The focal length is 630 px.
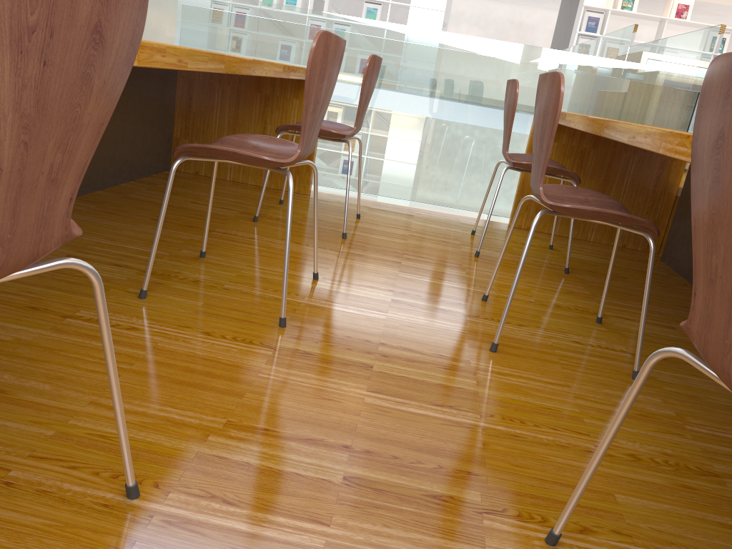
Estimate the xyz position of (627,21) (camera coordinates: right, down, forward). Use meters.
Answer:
(4.78, -4.62, 11.56)

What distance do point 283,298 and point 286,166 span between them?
325 mm

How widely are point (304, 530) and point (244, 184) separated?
2499mm

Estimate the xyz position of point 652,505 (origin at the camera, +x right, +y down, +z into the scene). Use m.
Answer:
(0.49, 0.39, 1.08)

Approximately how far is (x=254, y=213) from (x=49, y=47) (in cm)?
213

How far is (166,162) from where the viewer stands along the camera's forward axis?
3170mm

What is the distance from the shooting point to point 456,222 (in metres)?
3.14

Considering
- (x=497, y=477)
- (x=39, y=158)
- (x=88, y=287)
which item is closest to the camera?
(x=39, y=158)

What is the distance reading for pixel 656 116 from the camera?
123 inches

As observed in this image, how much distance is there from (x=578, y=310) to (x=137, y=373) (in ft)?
4.67

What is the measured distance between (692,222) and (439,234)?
2.11 metres

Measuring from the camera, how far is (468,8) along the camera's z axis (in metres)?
12.2

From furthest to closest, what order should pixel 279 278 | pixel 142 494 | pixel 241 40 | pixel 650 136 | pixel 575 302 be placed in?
pixel 241 40, pixel 575 302, pixel 279 278, pixel 650 136, pixel 142 494

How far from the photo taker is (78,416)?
1.06 m

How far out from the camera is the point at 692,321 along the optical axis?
0.70 meters

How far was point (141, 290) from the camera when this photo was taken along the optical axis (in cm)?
157

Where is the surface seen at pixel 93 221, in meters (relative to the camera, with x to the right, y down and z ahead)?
(-0.92, -0.18, 2.15)

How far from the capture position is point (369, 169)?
3269 millimetres

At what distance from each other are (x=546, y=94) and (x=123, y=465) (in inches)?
49.0

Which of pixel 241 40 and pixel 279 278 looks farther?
pixel 241 40

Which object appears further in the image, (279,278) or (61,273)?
(279,278)

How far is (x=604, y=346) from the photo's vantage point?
1790mm
